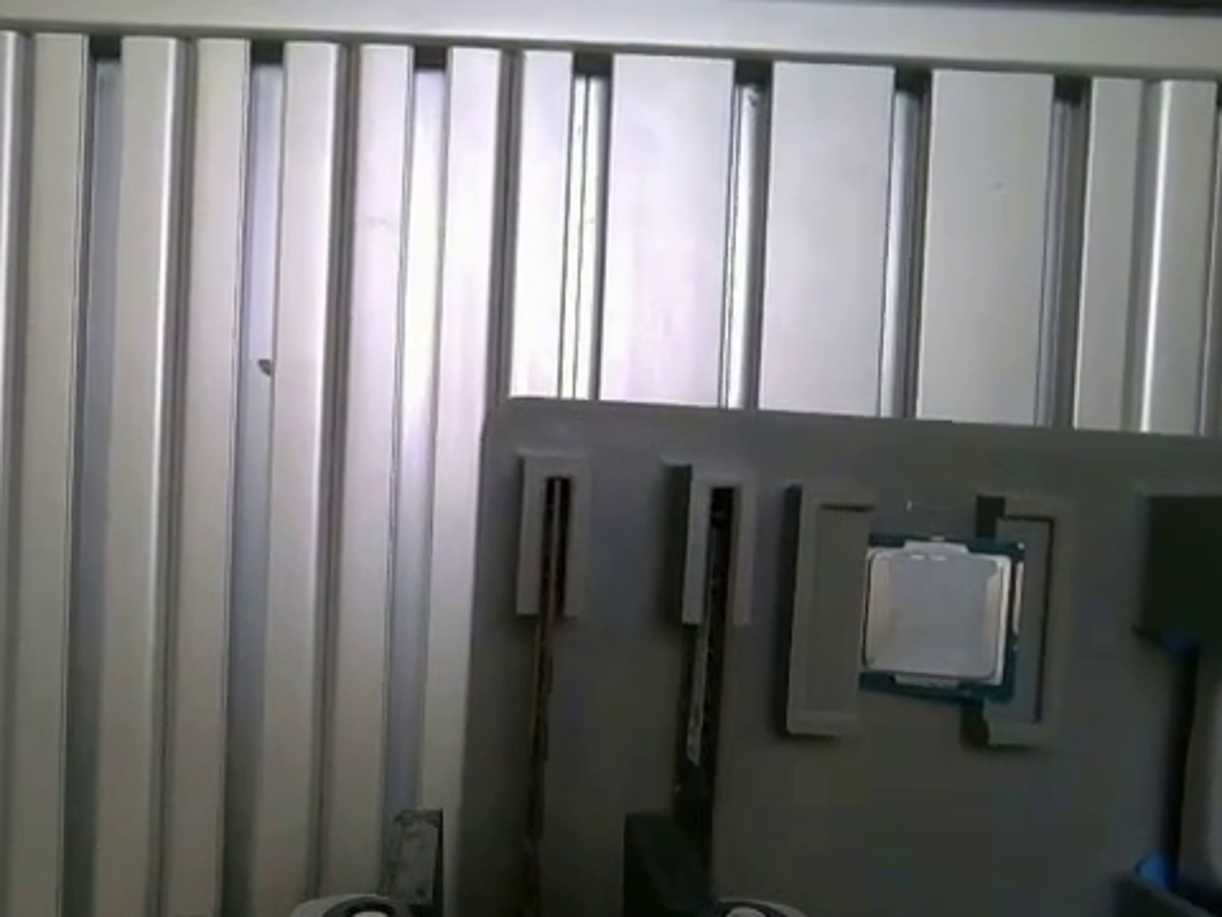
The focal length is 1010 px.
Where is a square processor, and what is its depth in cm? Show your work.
Pixel: (940, 597)
Opposite edges: (937, 696), (945, 538)
Apparent span = √((945 − 937)² + (696 − 538)²) = 158 px
Physical span ≈ 3.7 cm
Distance = focal length × physical span / apparent span = 1010 × 3.7 / 158 = 23.7 cm
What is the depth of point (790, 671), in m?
0.233
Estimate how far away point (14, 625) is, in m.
0.250
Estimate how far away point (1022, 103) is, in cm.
24.5
